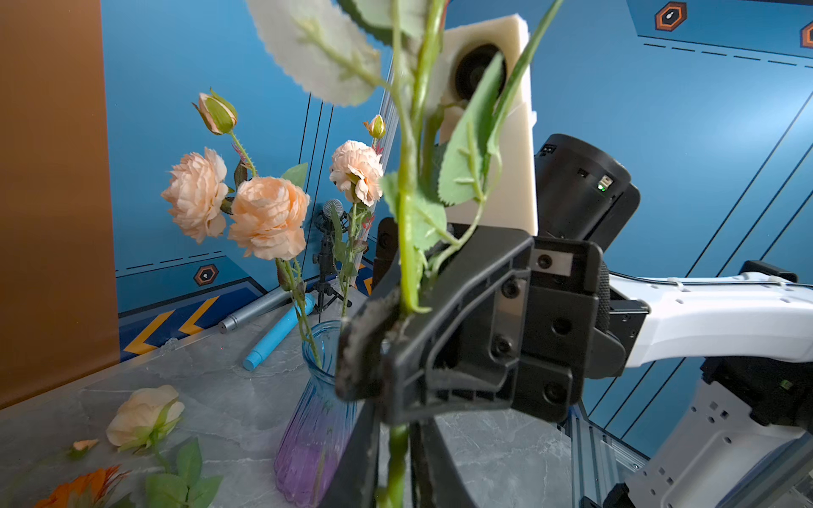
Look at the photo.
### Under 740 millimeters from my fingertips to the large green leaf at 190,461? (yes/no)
yes

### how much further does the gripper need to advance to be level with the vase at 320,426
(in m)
0.161 meters

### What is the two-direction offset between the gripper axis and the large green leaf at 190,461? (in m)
0.271 meters left / 0.312 meters down

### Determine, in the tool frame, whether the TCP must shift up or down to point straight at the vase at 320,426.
down

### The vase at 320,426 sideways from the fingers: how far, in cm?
9.7 centimeters left

